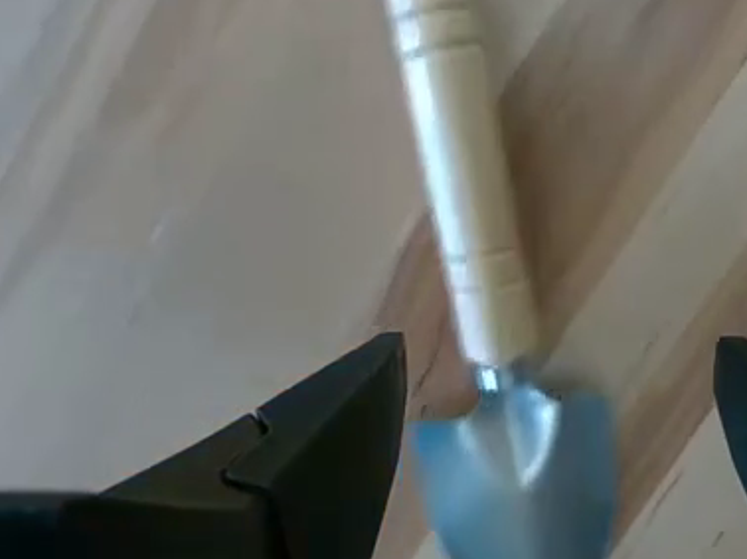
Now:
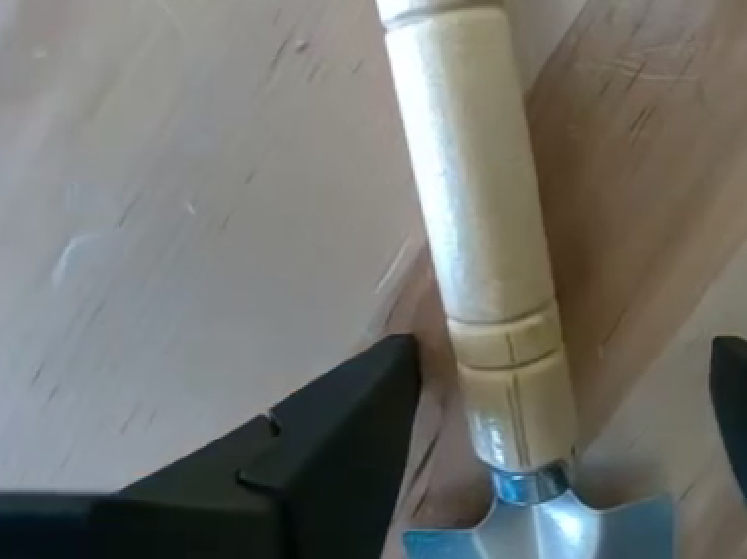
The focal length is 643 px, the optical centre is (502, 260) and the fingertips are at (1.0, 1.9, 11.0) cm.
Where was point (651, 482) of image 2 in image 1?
[592, 386]
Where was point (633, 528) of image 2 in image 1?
[581, 419]
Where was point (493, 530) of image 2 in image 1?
[477, 415]
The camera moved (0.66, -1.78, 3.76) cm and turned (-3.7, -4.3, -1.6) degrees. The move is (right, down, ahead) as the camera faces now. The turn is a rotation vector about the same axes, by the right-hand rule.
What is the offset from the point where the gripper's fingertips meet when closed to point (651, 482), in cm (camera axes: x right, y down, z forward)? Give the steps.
Match in image 1: (592, 386)
Lens distortion: small
Corrected for the turn = (592, 386) rotated by (3.7, 4.3, 1.6) degrees = (638, 348)
Parallax in y = 348 − 482 = -134 px
Pixels from centre = 348 − 260 = 88 px
Depth = (focal length × move down − pixels from centre × move ahead) / parallax = (643 × (-1.78) − 88 × 3.76) / (-134) = (-1144.54 − 330.88) / (-134) = -1475.42 / (-134) = 11.0 cm
Right of the camera = (x − centre x) × depth / focal length = (651 − 502) × 11.0 / 643 = 2.5 cm
Down from the camera = (y − centre y) × depth / focal length = (482 − 260) × 11.0 / 643 = 3.8 cm
From the fingertips = (right, down, depth) − fingertips = (2.5, 3.8, 11.0) − (1.0, 1.9, 11.0) = (1.5, 1.9, 0.0) cm
Would the fingertips close on that exact spot? no
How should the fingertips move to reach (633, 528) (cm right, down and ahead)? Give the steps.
Match in image 1: (581, 419)
Lens distortion: small
Corrected for the turn = (581, 419) rotated by (3.7, 4.3, 1.6) degrees = (625, 380)
Parallax in y = 380 − 528 = -148 px
Pixels from centre = 380 − 260 = 120 px
Depth = (focal length × move down − pixels from centre × move ahead) / parallax = (643 × (-1.78) − 120 × 3.76) / (-148) = (-1144.54 − 451.2) / (-148) = -1595.74 / (-148) = 10.8 cm
Right of the camera = (x − centre x) × depth / focal length = (633 − 502) × 10.8 / 643 = 2.2 cm
Down from the camera = (y − centre y) × depth / focal length = (528 − 260) × 10.8 / 643 = 4.5 cm
From the fingertips = (right, down, depth) − fingertips = (2.2, 4.5, 10.8) − (1.0, 1.9, 11.0) = (1.2, 2.6, -0.2) cm
Would the fingertips close on that exact spot? no
